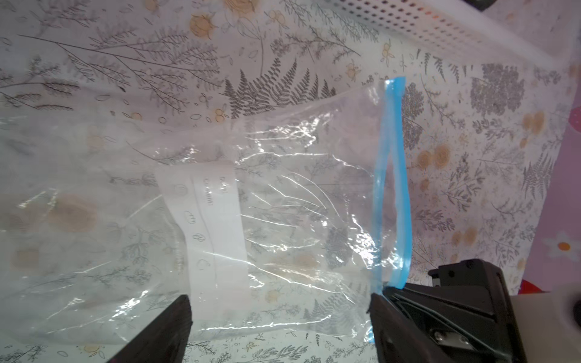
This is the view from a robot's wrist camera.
how much to move the arm left or right and up or down so it lines up with the white perforated basket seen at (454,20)
Give it in centimetres. Positive means right and down.
[+18.1, -14.0]

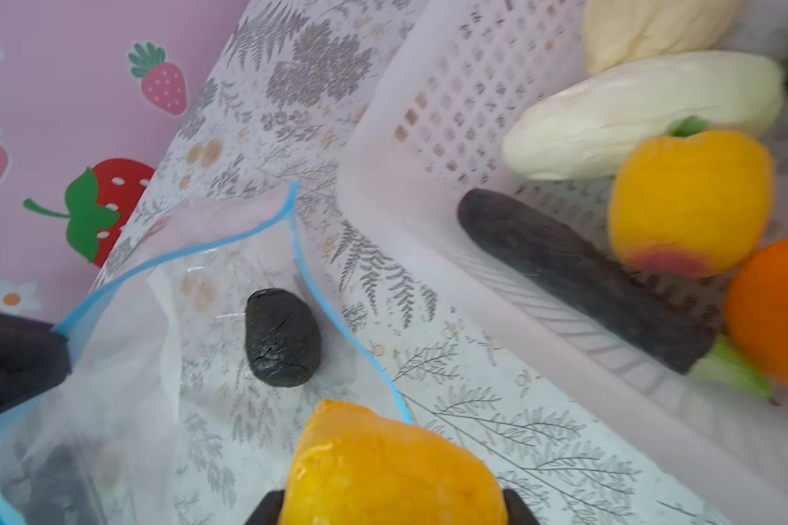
how much to move the arm left or right and up or down so it lines up with the white perforated basket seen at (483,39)
Give it in centimetres. Use signs: + is right and down.
[+5.5, -10.4]

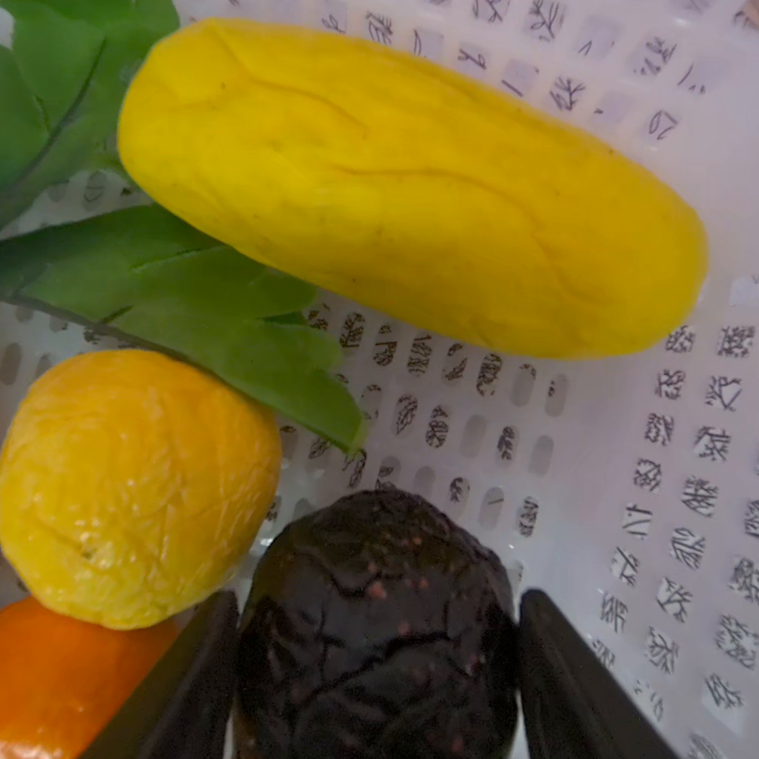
how much to move the arm left or right and up or down so it lines up with the orange fruit seen at (16,699)
Give it in centimetres. Use signs: + is right and down.
[-6.6, +1.2]

